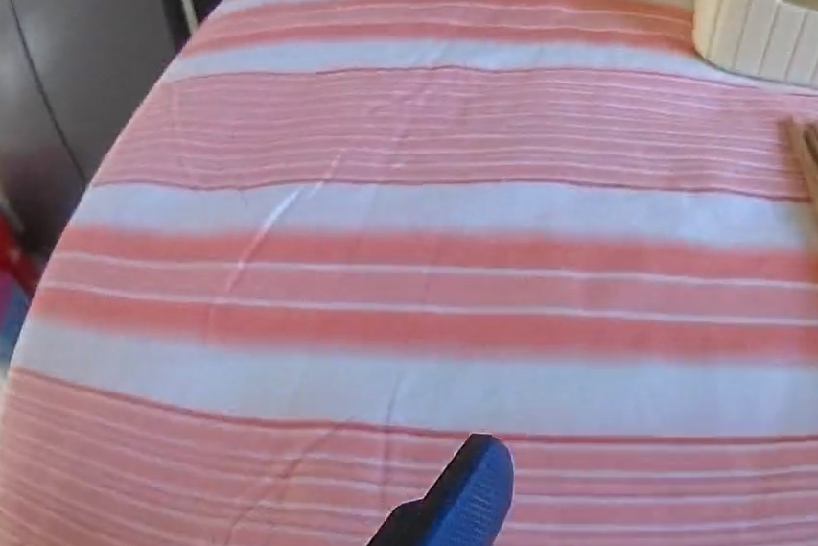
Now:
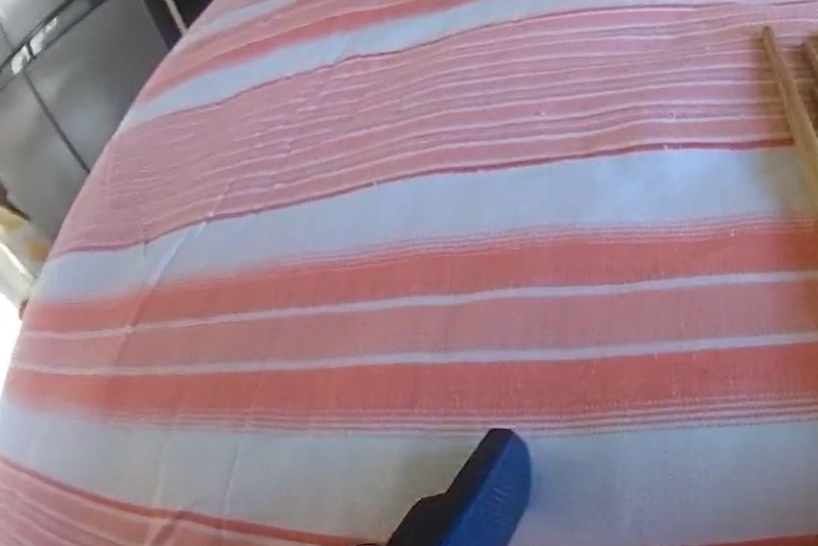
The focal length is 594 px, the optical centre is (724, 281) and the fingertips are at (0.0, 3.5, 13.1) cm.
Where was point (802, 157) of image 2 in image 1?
out of view
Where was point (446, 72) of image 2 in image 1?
[547, 101]
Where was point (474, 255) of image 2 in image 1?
[599, 248]
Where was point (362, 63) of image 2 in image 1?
[461, 74]
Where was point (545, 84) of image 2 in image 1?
[632, 129]
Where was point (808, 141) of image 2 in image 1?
out of view
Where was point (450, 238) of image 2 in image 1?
[580, 233]
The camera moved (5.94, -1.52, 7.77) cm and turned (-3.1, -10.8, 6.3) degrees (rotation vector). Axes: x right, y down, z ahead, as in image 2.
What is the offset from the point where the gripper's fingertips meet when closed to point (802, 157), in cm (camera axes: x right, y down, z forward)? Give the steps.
Match in image 1: out of view, so can't triangulate
Depth ≈ 16.5 cm
Right of the camera = (x − centre x) × depth / focal length = (802 − 724) × 16.5 / 594 = 2.2 cm
Down from the camera = (y − centre y) × depth / focal length = (157 − 281) × 16.5 / 594 = -3.4 cm
From the fingertips = (right, down, depth) − fingertips = (2.2, -3.4, 16.5) − (0.0, 3.5, 13.1) = (2.2, -6.9, 3.4) cm
Would closing now pinch that exact spot? no
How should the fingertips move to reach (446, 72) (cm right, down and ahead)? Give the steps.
Match in image 1: (547, 101)
Lens distortion: too large to triangulate
Depth ≈ 19.3 cm
Right of the camera ≈ -10.3 cm
Down from the camera ≈ -7.7 cm
From the fingertips = (right, down, depth) − fingertips = (-10.3, -7.7, 19.3) − (0.0, 3.5, 13.1) = (-10.3, -11.2, 6.2) cm
Would closing now pinch that exact spot? no
